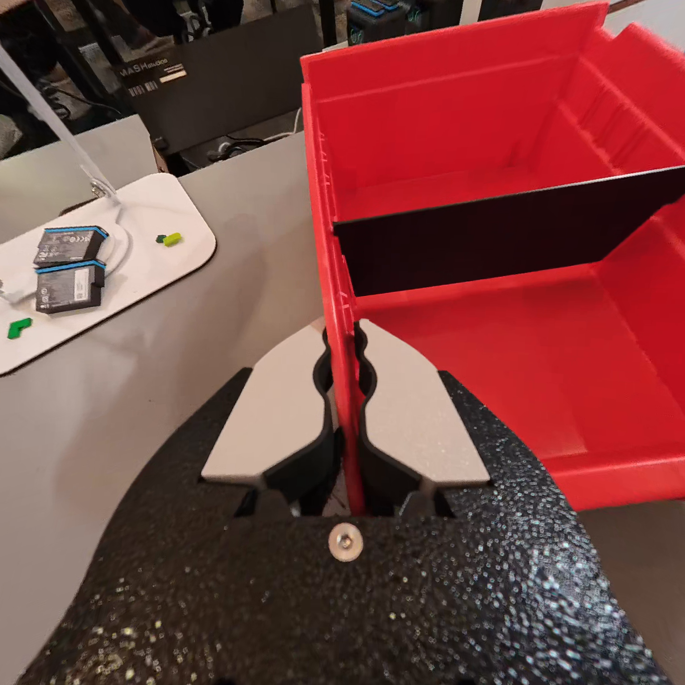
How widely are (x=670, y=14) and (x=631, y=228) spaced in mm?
467

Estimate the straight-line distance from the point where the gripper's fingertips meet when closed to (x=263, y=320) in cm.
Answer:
11.4

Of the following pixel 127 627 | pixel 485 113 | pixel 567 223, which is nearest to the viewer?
pixel 127 627

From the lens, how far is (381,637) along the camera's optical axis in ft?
0.131

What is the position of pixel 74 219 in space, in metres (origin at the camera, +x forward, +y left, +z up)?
(0.307, 0.287, 0.131)

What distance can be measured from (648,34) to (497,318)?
18.1 cm

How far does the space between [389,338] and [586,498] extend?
0.104 m

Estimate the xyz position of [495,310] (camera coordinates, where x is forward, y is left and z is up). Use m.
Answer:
(0.213, -0.113, 0.023)

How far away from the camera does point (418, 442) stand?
2.80 inches

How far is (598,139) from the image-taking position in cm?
20.4

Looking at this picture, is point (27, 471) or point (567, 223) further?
point (27, 471)

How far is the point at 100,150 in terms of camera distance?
0.373 meters

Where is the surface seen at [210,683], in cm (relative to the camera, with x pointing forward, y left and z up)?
(3.6, 1.7, -4.3)

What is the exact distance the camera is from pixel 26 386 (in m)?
0.231

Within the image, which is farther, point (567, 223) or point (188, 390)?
point (188, 390)

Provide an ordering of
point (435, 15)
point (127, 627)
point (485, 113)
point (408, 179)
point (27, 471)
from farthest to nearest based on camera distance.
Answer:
point (435, 15) → point (408, 179) → point (485, 113) → point (27, 471) → point (127, 627)

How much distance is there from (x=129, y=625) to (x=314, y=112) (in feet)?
0.852

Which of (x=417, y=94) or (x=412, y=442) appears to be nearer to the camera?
(x=412, y=442)

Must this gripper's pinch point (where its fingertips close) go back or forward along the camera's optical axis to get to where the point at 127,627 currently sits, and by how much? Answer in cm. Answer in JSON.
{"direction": "back", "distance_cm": 10.3}

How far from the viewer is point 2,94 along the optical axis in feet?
4.079

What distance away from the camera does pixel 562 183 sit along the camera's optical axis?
0.775ft

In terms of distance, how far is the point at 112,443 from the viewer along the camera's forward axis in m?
0.204

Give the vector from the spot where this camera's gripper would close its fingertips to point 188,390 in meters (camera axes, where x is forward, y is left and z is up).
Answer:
(0.073, 0.116, -0.045)

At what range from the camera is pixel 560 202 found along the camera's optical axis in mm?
157

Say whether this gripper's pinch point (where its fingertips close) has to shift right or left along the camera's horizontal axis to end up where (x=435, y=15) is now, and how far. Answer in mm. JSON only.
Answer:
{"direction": "right", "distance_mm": 116}

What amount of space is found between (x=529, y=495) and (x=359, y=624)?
0.043m

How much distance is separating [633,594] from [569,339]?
140mm
